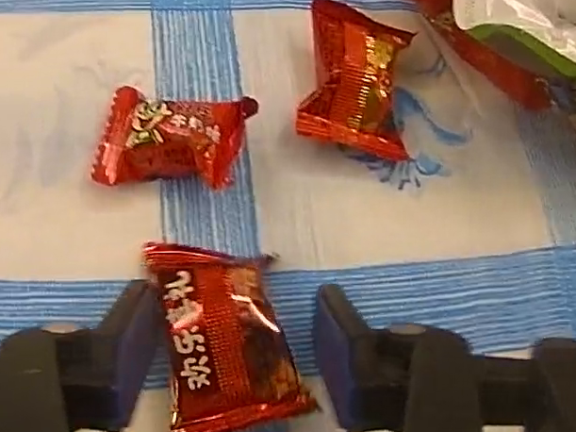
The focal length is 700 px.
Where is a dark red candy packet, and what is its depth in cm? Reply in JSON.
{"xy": [153, 140], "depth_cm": 18.5}
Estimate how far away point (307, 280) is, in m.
0.185
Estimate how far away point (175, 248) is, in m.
0.178
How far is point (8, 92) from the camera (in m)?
0.206
